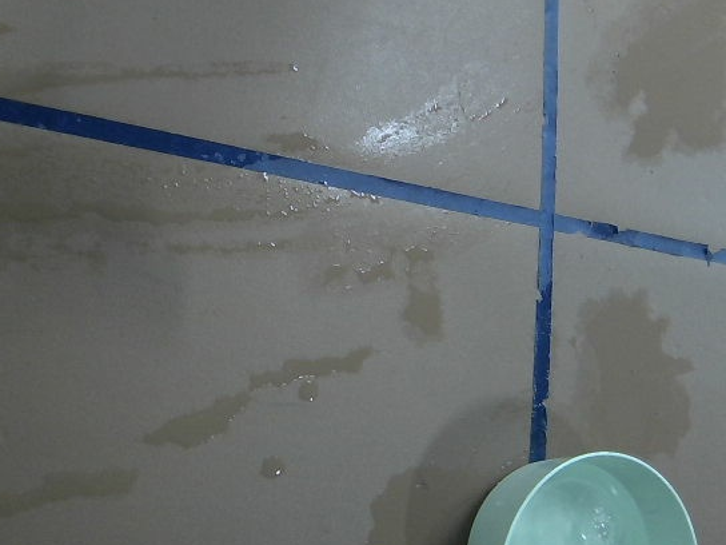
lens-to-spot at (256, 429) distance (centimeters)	28.1
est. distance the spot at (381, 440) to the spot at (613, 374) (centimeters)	14.9
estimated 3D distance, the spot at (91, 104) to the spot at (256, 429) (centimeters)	16.2
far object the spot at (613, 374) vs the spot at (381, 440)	spot at (613, 374)
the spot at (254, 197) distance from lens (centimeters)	29.3
